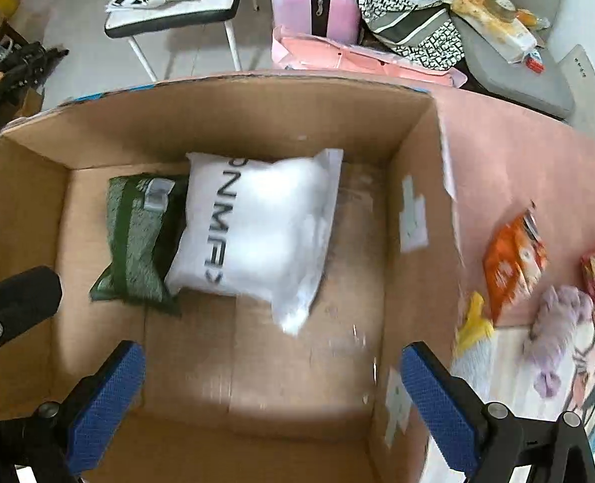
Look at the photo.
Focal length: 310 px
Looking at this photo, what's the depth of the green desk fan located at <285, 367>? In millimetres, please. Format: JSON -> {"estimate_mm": null}
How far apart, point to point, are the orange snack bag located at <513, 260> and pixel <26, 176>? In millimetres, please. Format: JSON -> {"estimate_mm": 438}
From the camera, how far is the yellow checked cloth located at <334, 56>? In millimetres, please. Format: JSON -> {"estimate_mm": null}
